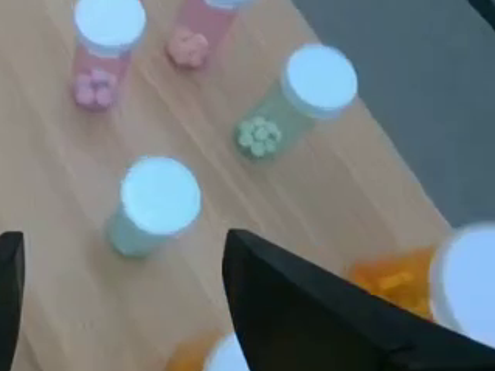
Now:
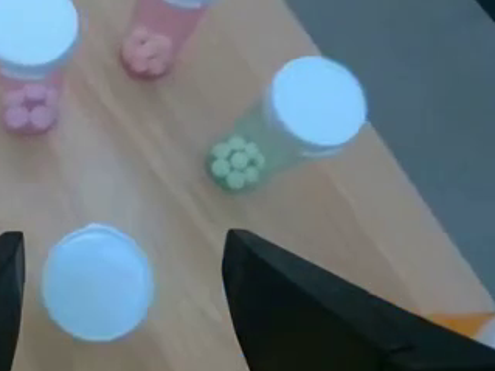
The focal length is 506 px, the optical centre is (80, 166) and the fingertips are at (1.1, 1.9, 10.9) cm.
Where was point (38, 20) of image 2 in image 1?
[116, 14]
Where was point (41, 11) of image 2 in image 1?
[119, 6]
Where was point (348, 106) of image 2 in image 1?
[342, 79]
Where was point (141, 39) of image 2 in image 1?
[184, 37]
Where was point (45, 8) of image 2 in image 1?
[121, 5]
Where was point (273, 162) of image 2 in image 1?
[287, 132]
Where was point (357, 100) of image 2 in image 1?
[350, 75]
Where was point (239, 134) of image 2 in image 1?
[261, 114]
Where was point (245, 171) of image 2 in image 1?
[266, 142]
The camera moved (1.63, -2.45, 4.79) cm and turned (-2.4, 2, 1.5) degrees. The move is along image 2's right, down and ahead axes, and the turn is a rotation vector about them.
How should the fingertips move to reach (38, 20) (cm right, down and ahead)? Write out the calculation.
Match in image 1: (116, 14)
Lens distortion: small
Corrected for the turn = (116, 14) rotated by (2.4, -2, -1.5) degrees = (94, -10)
Disparity in x = 94 - 38 = 56 px
Pixels from centre = 94 - 80 = 14 px
Depth = (focal length * move right - pixels from centre * move ahead) / disparity = (506 * 1.63 - 14 * 4.79) / 56 = (824.78 - 67.06) / 56 = 757.72 / 56 = 13.5 cm
Right of the camera = (x - centre x) * depth / focal length = (38 - 80) * 13.5 / 506 = -1.1 cm
Down from the camera = (y - centre y) * depth / focal length = (20 - 166) * 13.5 / 506 = -3.9 cm
From the fingertips = (right, down, depth) - fingertips = (-1.1, -3.9, 13.5) - (1.1, 1.9, 10.9) = (-2.2, -5.8, 2.6) cm
If I closed now, would that point be between the fingertips? no
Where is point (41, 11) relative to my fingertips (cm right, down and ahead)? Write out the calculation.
Match in image 1: (119, 6)
Lens distortion: small
Corrected for the turn = (119, 6) rotated by (2.4, -2, -1.5) degrees = (97, -18)
Disparity in x = 97 - 41 = 56 px
Pixels from centre = 97 - 80 = 17 px
Depth = (focal length * move right - pixels from centre * move ahead) / disparity = (506 * 1.63 - 17 * 4.79) / 56 = (824.78 - 81.43) / 56 = 743.35 / 56 = 13.3 cm
Right of the camera = (x - centre x) * depth / focal length = (41 - 80) * 13.3 / 506 = -1.0 cm
Down from the camera = (y - centre y) * depth / focal length = (11 - 166) * 13.3 / 506 = -4.1 cm
From the fingertips = (right, down, depth) - fingertips = (-1.0, -4.1, 13.3) - (1.1, 1.9, 10.9) = (-2.1, -6.0, 2.4) cm
If I closed now, would that point be between the fingertips? no
